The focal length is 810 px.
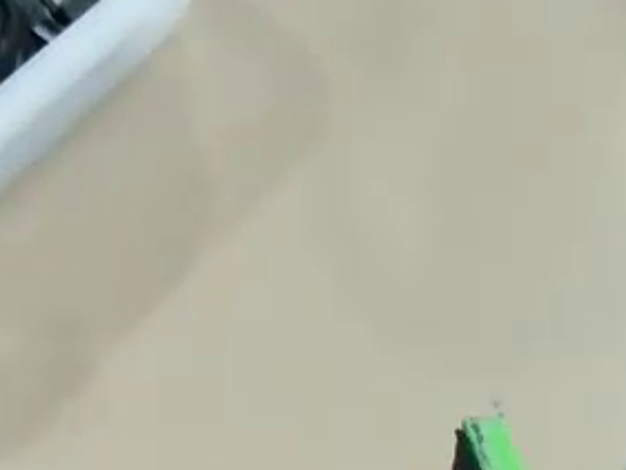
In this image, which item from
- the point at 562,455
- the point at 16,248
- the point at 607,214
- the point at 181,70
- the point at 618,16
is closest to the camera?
the point at 16,248

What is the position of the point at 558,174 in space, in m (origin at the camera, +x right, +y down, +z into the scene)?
(0.157, -0.040, 0.503)

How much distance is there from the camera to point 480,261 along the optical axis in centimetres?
46.9

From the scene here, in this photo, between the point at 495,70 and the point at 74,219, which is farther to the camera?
the point at 495,70

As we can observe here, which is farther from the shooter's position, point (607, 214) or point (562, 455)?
point (607, 214)

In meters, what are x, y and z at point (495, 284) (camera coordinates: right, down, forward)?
(0.108, 0.028, 0.467)

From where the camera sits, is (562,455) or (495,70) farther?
(495,70)

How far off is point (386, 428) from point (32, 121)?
0.804 feet

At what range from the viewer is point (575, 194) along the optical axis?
501mm

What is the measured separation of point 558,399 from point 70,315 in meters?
0.28

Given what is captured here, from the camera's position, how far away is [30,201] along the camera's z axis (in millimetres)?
424

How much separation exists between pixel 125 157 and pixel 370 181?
0.14 metres

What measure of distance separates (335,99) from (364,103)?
18mm

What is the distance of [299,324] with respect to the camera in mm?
433

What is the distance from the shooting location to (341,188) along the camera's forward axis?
466mm

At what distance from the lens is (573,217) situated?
0.49 metres

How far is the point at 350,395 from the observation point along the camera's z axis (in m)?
0.43

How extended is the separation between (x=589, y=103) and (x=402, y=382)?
0.788 feet

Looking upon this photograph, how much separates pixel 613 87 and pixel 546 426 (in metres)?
0.24

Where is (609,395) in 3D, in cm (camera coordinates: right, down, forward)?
(18.0, 9.3, 46.0)

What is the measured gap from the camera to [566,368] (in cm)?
45.9

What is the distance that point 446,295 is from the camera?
0.46 m

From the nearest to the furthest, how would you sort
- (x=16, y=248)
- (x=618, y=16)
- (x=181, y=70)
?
(x=16, y=248), (x=181, y=70), (x=618, y=16)
